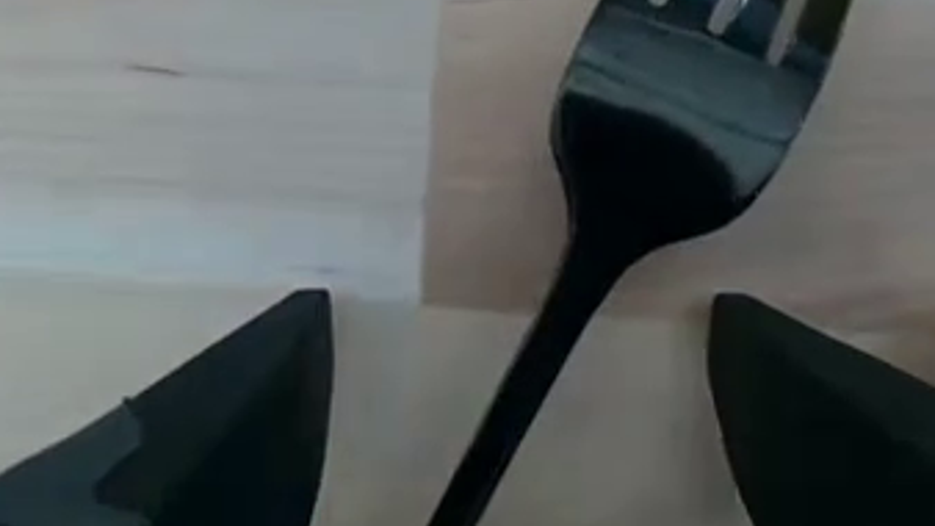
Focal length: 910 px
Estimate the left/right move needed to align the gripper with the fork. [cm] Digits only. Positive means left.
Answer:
-1.7
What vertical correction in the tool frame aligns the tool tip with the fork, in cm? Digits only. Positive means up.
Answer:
2.9
